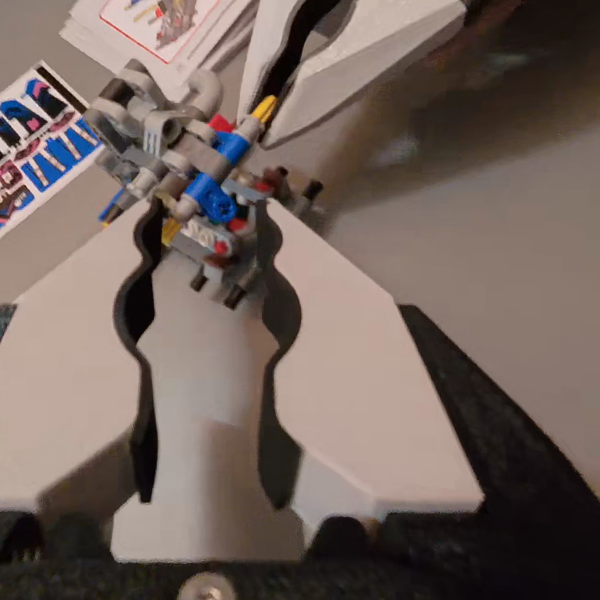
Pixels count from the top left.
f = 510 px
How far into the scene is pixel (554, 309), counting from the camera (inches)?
7.2
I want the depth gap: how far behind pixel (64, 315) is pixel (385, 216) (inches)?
4.5
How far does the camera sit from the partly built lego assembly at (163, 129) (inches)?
5.4
